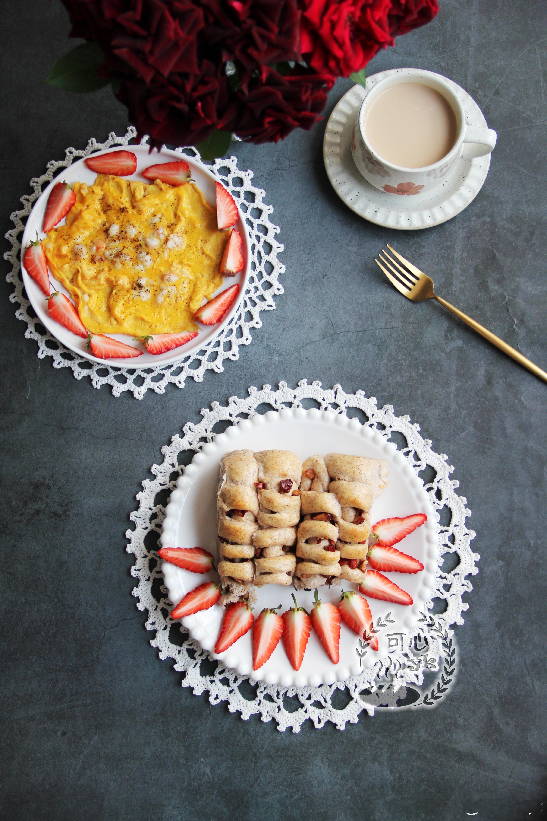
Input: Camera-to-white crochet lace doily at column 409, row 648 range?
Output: 25.2 inches
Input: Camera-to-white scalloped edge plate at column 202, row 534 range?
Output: 24.9 inches
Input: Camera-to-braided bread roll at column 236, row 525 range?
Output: 22.8 inches
